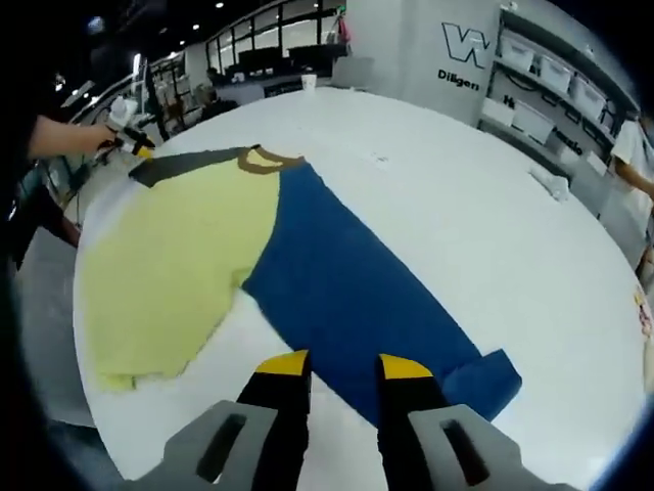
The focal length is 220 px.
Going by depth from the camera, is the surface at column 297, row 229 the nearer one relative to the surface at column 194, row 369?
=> No.
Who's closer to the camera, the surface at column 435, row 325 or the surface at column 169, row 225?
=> The surface at column 435, row 325, by the look of it.
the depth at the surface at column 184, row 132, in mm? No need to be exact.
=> Depth: 528 mm.
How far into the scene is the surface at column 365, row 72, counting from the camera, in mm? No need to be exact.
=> Close to 1656 mm.
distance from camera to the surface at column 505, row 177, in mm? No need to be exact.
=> It's about 358 mm away.
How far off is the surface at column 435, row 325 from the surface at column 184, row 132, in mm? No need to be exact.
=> Around 883 mm.
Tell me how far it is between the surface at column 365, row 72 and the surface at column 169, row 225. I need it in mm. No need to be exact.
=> Around 2419 mm.
